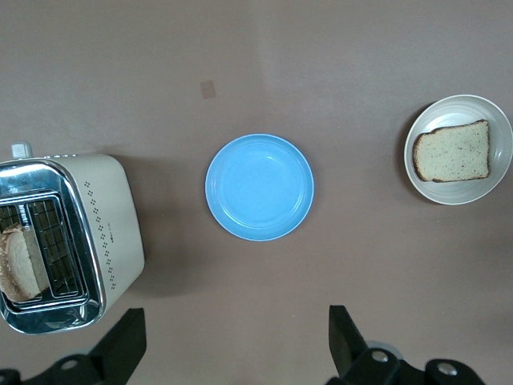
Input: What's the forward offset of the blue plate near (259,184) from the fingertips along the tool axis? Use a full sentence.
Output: Only counting the approach direction, the blue plate near (259,184) is forward of the fingertip plane by 426 mm.
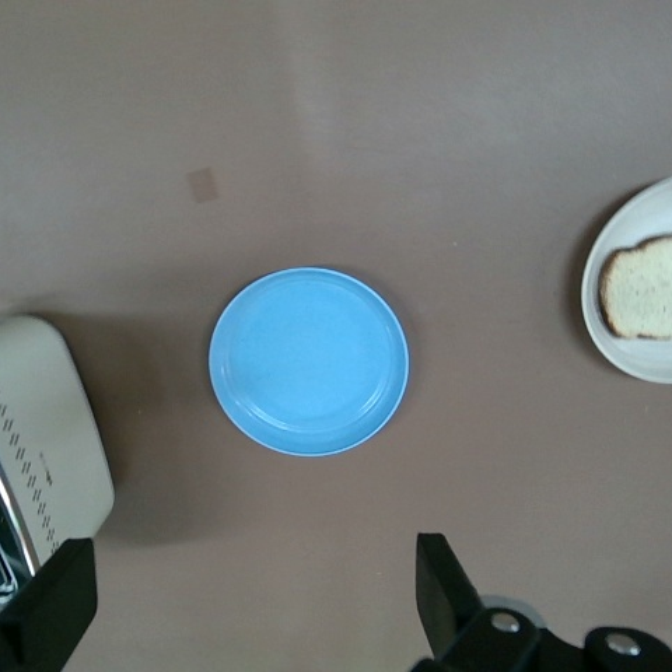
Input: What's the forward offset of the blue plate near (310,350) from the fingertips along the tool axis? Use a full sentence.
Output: Only counting the approach direction, the blue plate near (310,350) is forward of the fingertip plane by 395 mm.
